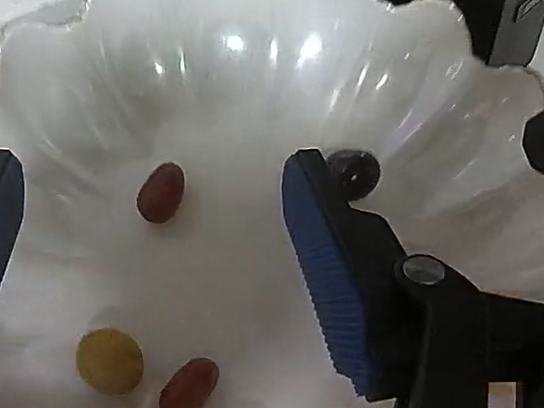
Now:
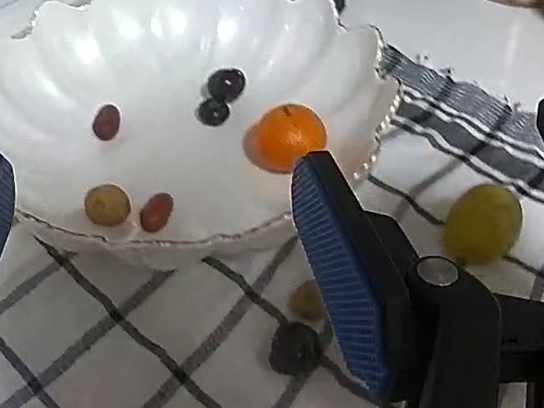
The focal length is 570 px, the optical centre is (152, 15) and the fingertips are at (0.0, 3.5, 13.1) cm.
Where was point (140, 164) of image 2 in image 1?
[194, 276]
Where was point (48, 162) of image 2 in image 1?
[56, 243]
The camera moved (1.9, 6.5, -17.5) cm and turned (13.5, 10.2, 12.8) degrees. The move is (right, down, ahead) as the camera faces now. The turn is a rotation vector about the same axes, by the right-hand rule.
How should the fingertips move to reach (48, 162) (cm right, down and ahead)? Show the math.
Match in image 1: (56, 243)
Lens distortion: significant, but it mostly cancels in the depth
Corrected for the turn = (56, 243) rotated by (-13.5, -10.2, -12.8) degrees = (7, 465)
Shift in y = 465 - 162 = 303 px
Pixels from centre = 465 - 15 = 450 px
Depth = (focal length * move down - pixels from centre * move ahead) / shift = (570 * 6.5 - 450 * (-17.5)) / 303 = (3705 - (-7875)) / 303 = 11580 / 303 = 38.2 cm
Right of the camera ~ -7.2 cm
Down from the camera ~ 10.2 cm
From the fingertips = (right, down, depth) - fingertips = (-7.2, 10.2, 38.2) - (0.0, 3.5, 13.1) = (-7.2, 6.7, 25.1) cm
Between the fingers? no
